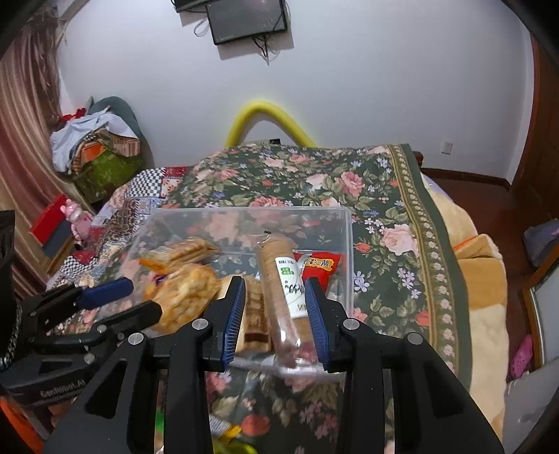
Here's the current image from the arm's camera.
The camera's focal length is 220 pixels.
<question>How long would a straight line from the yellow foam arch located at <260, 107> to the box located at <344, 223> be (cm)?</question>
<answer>112.4 cm.</answer>
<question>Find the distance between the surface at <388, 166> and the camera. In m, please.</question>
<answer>0.377 m.</answer>
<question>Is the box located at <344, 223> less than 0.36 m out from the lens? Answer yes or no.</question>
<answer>Yes.</answer>
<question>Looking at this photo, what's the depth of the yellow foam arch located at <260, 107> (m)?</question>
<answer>1.073 m.</answer>
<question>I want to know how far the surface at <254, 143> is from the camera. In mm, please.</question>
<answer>1269 mm.</answer>
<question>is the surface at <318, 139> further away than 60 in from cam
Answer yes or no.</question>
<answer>No.</answer>
